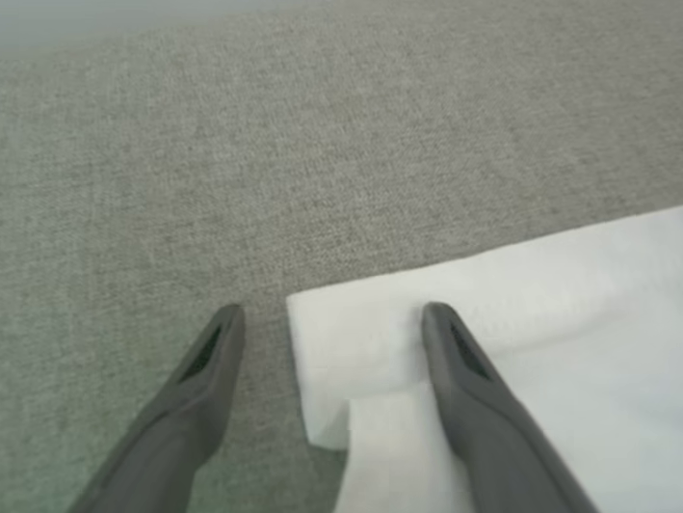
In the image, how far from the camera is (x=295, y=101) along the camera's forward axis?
0.12 metres

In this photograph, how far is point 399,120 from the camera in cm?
12.3

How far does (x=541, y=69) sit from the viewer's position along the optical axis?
137mm

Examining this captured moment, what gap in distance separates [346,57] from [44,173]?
85 millimetres

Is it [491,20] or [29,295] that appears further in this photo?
[491,20]

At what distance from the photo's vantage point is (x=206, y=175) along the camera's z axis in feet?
0.36

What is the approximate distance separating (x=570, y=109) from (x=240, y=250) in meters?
0.10

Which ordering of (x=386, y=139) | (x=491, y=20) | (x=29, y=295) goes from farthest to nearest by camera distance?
1. (x=491, y=20)
2. (x=386, y=139)
3. (x=29, y=295)

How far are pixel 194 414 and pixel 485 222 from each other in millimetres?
75

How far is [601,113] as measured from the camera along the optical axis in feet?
0.43

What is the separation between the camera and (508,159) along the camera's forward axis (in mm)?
119

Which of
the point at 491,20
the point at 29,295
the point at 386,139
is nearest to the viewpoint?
the point at 29,295

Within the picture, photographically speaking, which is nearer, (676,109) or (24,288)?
(24,288)

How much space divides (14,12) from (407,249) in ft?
0.91

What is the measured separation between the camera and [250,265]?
3.94 inches

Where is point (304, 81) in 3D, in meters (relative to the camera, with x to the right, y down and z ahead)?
(-0.010, -0.047, 0.128)

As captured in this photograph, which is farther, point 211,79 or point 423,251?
point 211,79

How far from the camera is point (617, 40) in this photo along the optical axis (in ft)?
0.48

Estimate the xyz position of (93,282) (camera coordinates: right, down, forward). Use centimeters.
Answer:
(-5.2, 0.5, 9.6)

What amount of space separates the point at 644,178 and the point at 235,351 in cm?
10.8

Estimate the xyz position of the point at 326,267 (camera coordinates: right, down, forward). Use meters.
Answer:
(-0.004, 0.002, 0.101)

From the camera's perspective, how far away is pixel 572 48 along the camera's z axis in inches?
5.67

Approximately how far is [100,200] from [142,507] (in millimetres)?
71
